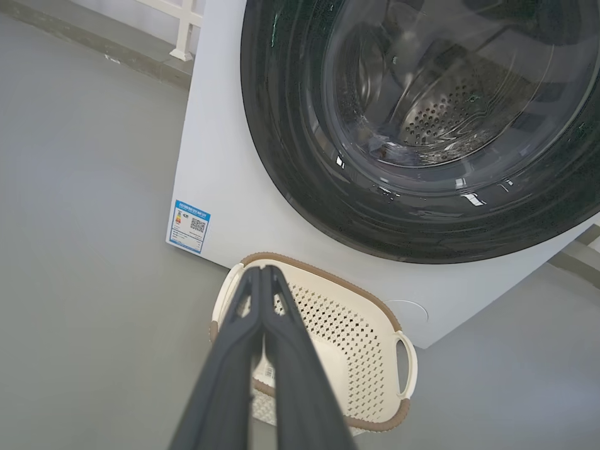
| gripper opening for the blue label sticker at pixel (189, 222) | 7 centimetres. |
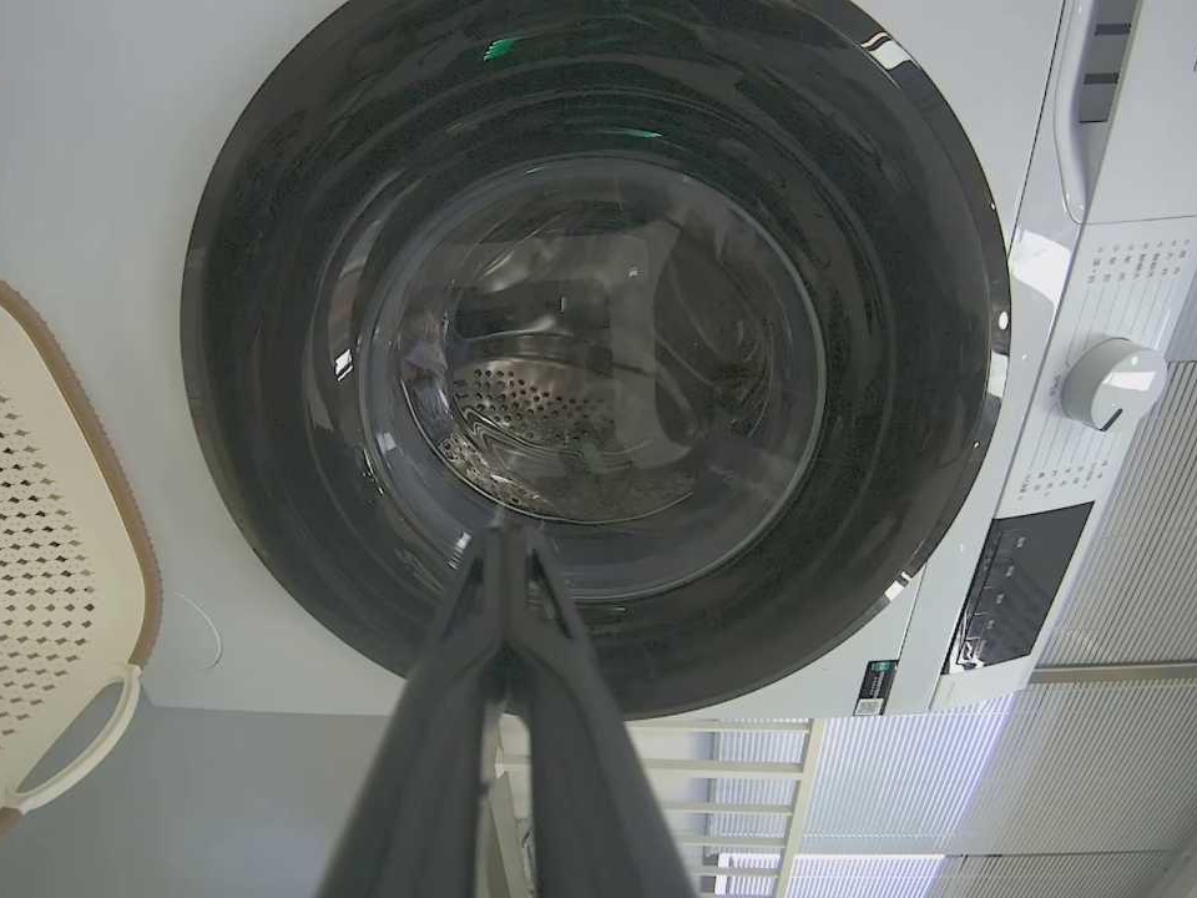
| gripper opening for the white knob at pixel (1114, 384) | 5 centimetres. |
